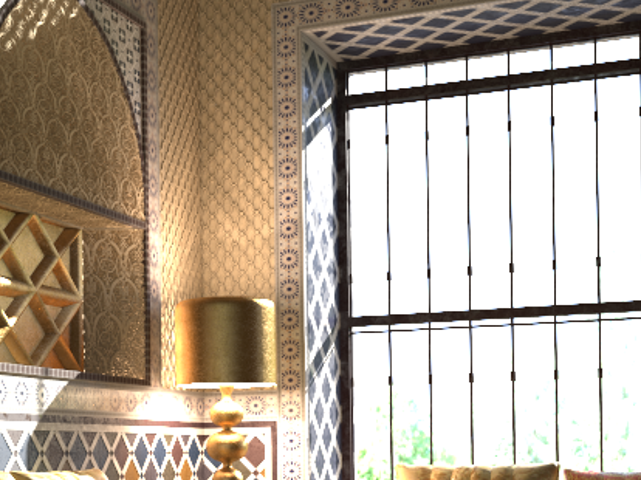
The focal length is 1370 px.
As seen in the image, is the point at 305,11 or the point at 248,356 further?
the point at 305,11

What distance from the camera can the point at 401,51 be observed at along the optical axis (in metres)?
11.8

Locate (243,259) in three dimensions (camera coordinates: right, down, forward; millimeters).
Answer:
(-605, 151, 10982)

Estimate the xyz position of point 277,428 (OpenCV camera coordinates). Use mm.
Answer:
(-321, 1458, 10693)

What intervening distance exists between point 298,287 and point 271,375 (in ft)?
3.57

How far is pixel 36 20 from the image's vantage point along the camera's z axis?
874 cm

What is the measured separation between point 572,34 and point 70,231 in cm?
439

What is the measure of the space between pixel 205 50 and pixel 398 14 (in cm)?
157

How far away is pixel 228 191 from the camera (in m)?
11.1

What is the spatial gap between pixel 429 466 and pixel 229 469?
148cm

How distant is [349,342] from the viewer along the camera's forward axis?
11614 millimetres

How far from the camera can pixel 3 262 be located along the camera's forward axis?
28.5 ft

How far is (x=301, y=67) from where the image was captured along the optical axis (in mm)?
11061

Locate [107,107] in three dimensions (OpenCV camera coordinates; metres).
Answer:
(-1.47, -0.92, 9.61)

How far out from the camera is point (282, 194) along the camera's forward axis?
1096 cm

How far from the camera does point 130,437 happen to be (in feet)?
31.4

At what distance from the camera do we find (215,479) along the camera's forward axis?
9862mm

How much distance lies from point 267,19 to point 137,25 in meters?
1.35

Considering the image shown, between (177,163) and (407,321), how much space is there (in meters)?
2.34
